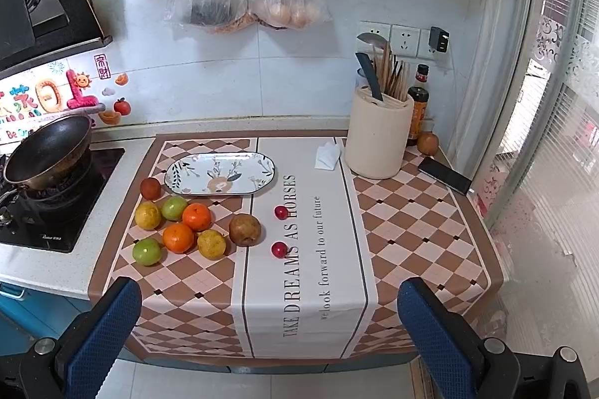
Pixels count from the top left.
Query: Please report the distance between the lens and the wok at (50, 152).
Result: The distance from the camera to the wok at (50, 152) is 78.4 centimetres.
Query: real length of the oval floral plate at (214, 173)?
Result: Measured along its longest side, the oval floral plate at (214, 173) is about 28.1 centimetres.
